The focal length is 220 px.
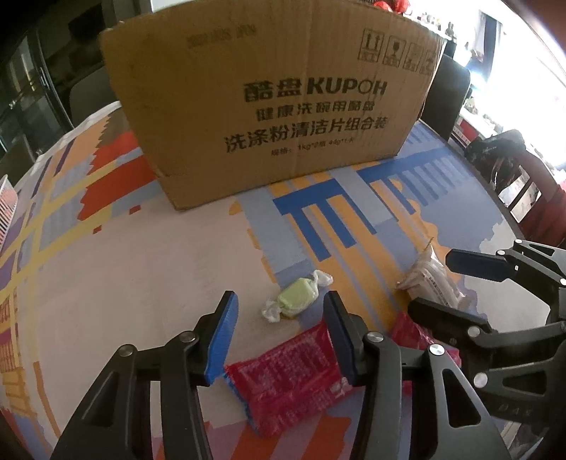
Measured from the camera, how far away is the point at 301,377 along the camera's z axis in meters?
0.098

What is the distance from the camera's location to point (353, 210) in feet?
0.547

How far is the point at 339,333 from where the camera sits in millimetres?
84

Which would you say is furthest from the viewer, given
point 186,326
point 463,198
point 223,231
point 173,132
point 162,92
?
point 463,198

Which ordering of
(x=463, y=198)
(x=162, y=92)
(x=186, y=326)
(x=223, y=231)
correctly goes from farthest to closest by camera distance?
(x=463, y=198)
(x=223, y=231)
(x=186, y=326)
(x=162, y=92)

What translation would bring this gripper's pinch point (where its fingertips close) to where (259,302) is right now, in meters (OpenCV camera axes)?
(-0.013, 0.004, 0.002)

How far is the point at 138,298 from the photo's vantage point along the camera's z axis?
5.12 inches

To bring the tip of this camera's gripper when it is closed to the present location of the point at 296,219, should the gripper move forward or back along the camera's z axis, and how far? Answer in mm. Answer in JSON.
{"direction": "forward", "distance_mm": 31}

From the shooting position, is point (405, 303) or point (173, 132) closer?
point (173, 132)

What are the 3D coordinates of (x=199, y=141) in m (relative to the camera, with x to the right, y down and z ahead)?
(-0.048, -0.059, 0.113)

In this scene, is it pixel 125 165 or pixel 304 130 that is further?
pixel 125 165

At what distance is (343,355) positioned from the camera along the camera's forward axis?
0.253ft

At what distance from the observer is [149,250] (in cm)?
14.8

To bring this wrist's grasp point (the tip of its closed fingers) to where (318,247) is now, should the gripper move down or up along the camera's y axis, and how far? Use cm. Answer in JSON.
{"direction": "up", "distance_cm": 3.0}

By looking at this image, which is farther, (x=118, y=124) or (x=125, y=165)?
(x=118, y=124)

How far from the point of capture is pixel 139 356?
0.064 meters

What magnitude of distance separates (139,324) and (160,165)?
108 mm

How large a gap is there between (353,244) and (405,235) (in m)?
0.049

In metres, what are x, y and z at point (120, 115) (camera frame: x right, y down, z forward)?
(-0.302, -0.236, 0.277)

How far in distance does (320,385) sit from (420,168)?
231mm

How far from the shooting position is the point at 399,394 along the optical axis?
44mm

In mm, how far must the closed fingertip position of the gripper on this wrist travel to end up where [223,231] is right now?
64

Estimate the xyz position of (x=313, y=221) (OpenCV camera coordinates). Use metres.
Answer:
(0.025, -0.014, 0.161)

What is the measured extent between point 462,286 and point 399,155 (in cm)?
15.4

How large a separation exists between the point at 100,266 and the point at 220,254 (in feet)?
0.378

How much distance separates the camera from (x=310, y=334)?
110 mm

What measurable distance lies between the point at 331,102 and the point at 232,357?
0.171 metres
